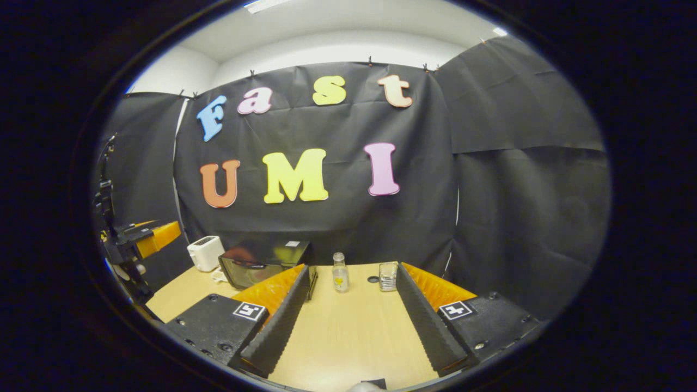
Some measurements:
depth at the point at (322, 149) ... 88 cm
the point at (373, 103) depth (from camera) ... 86 cm
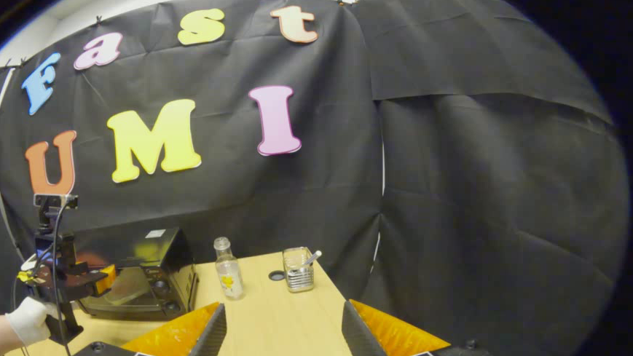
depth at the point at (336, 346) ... 36 cm
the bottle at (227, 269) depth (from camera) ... 50 cm
